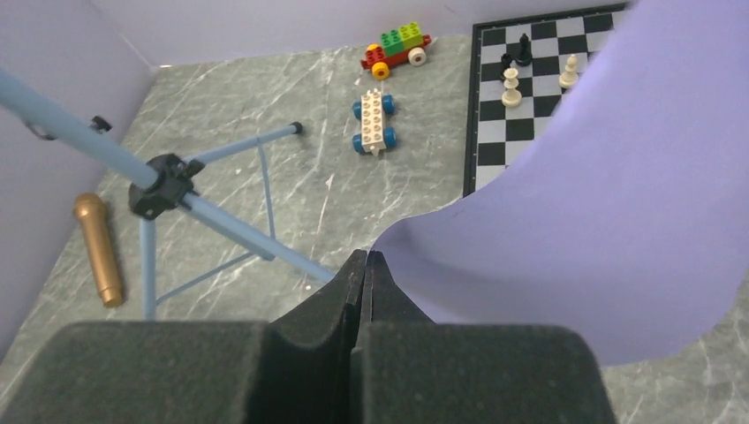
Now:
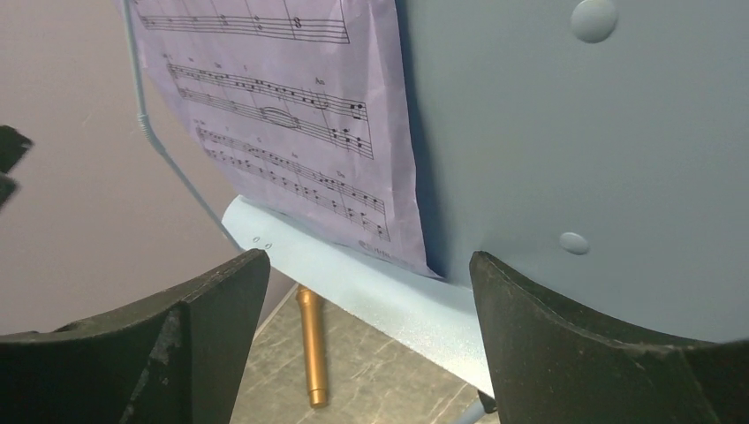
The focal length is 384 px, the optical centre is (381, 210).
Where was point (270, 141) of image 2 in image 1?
out of view
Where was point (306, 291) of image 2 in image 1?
[84, 206]
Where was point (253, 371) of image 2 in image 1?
[52, 301]
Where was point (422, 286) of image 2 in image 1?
out of view
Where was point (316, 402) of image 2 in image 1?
[108, 300]
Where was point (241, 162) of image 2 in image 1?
out of view
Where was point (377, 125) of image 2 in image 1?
out of view
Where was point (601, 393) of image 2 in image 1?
on the gripper
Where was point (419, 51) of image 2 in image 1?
out of view
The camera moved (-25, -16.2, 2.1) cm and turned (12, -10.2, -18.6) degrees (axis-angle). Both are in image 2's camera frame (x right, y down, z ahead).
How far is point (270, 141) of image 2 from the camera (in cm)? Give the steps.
In image 1: out of view, so can't triangulate
Depth: about 19.6 cm
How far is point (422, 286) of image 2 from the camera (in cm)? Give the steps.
In image 1: out of view, so can't triangulate
Depth: about 17.8 cm
